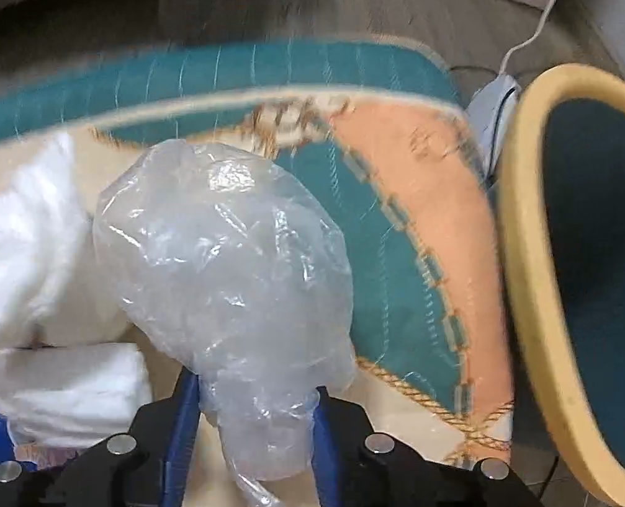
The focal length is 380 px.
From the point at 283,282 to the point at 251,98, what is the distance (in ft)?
0.394

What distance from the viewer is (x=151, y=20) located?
558 mm

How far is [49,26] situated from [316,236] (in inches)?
34.29

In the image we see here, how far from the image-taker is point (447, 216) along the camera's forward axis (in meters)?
0.169

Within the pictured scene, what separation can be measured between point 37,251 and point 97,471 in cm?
5.9

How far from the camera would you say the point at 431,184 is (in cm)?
17.4

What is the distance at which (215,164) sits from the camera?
0.105 m

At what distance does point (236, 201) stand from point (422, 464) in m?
0.081

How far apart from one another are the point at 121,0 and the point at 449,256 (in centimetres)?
80.5

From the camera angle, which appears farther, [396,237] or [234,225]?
[396,237]

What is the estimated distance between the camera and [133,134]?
0.588 ft

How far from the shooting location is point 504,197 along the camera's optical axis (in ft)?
0.488

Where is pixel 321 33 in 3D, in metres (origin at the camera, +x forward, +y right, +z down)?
(0.548, 0.028, -0.357)

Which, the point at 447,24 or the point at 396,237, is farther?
the point at 447,24

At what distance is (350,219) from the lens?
167 mm

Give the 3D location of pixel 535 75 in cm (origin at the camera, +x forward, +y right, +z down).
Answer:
(55.8, 42.0, -32.7)

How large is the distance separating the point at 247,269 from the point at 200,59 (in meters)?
0.150

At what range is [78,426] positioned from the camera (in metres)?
0.089

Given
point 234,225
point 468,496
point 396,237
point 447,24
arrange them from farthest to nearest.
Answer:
point 447,24, point 396,237, point 234,225, point 468,496

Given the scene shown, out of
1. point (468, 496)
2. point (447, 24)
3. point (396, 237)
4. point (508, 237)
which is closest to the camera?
point (468, 496)

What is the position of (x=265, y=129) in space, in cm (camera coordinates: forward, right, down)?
(18.0, -2.2, -6.1)

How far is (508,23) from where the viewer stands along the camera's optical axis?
24.07 inches

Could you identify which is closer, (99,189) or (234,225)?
(234,225)
